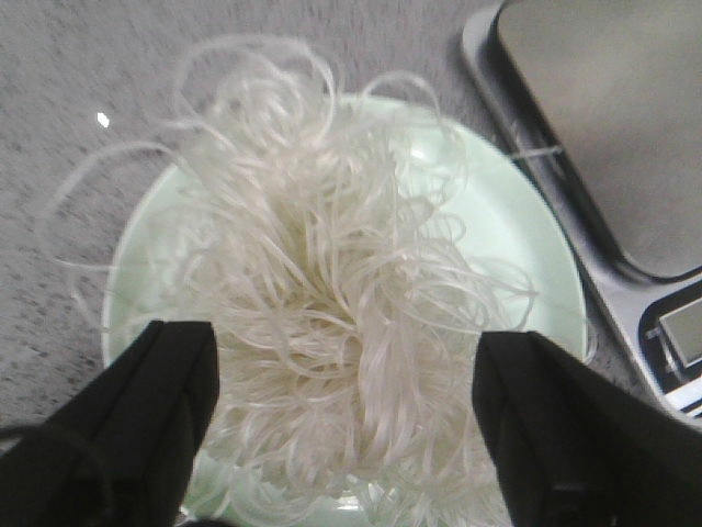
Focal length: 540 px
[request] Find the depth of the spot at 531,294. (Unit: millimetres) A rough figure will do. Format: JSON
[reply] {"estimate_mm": 218}
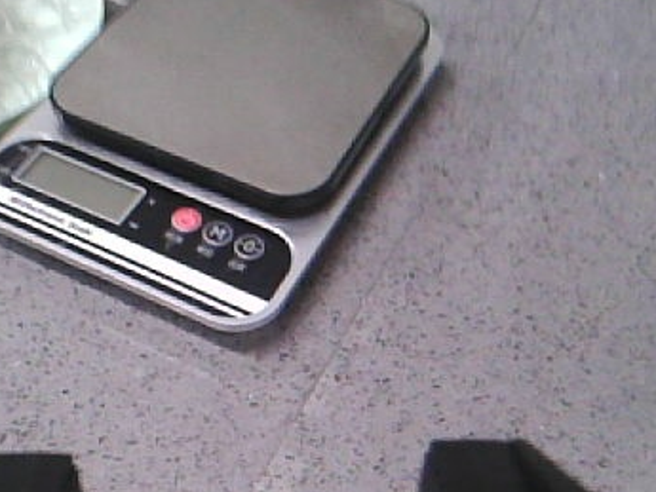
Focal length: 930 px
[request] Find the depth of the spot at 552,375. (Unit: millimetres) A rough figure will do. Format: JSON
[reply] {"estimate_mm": 368}
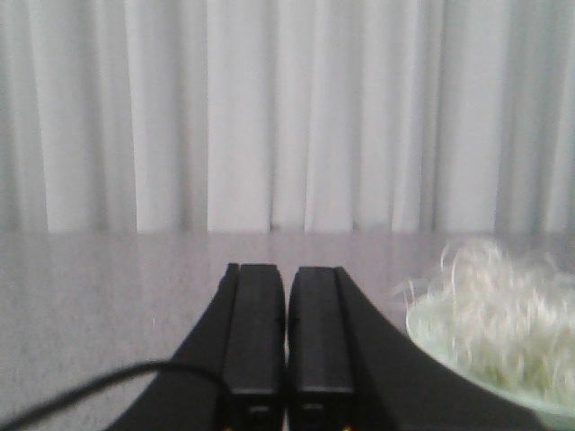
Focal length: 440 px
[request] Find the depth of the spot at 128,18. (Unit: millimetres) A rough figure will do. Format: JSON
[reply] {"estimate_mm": 676}
